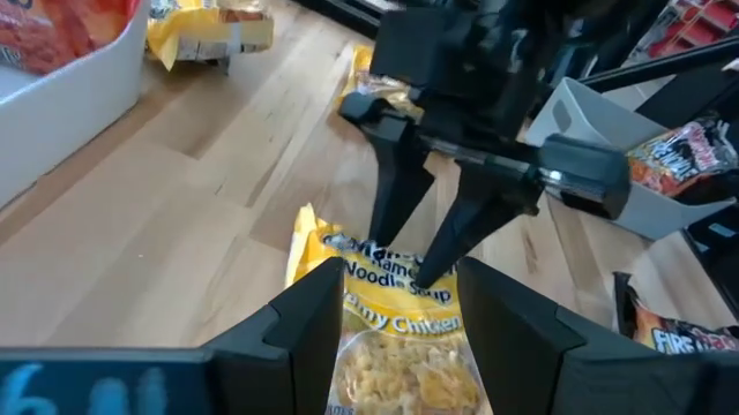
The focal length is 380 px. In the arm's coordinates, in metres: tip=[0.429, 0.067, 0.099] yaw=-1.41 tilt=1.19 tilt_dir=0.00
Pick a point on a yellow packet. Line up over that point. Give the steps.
Yellow packet: at (407, 374)
Spot straight below the gripper: (310, 401)
Error right in the image ≈ 0.035 m
Error up in the image ≈ 0.005 m
Image right, in the arm's axes = (cos(yaw), sin(yaw)) = (cos(-1.41), sin(-1.41)) = (0.160, -0.987)
Image up, in the arm's axes = (-sin(yaw), cos(yaw)) = (0.987, 0.160)
Move = error right × image right + error up × image up = 0.035 × (0.160, -0.987) + 0.005 × (0.987, 0.160) = (0.011, -0.034) m
Goal = tip + move = (0.429, 0.067) + (0.011, -0.034) = (0.440, 0.033) m
Length of the move = √(0.011² + (-0.034)²) = 0.036 m
Lined up to begin with (within 0.02 m)? 0.036 ≥ 0.02, so no
